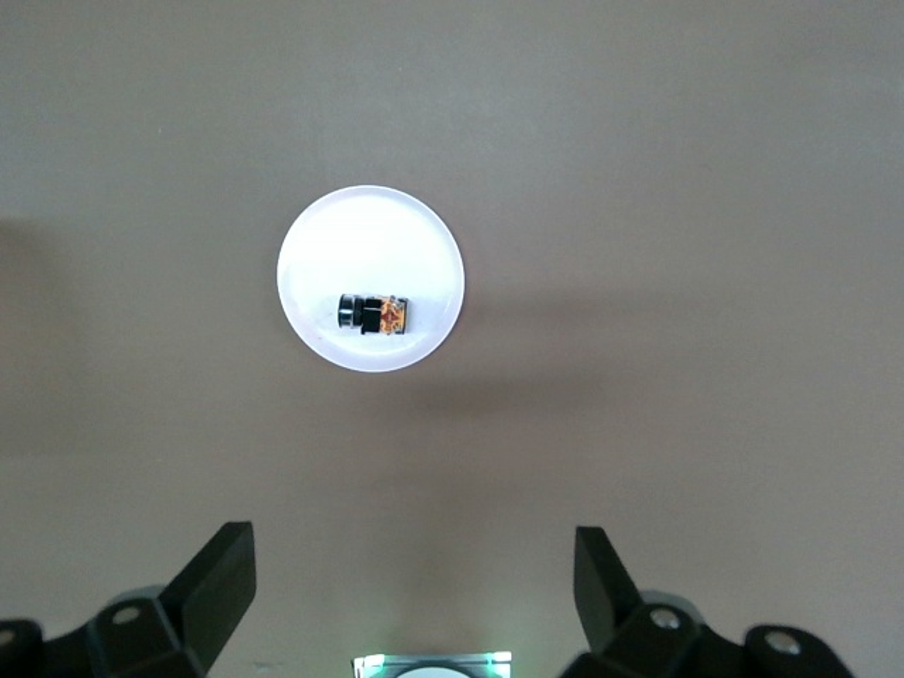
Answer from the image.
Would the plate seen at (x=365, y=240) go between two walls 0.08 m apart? No
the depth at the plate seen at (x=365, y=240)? Roughly 54.7 cm
